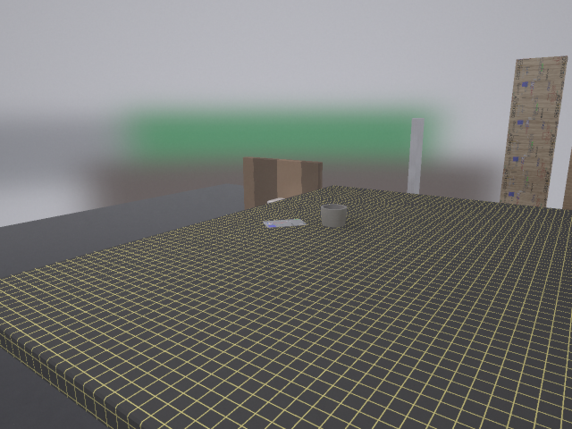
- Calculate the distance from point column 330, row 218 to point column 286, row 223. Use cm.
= 9.6
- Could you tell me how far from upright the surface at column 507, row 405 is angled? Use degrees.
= 90
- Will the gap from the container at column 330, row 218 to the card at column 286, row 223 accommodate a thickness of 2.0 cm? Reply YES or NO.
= YES
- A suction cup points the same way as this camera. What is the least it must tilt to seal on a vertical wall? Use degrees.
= 14
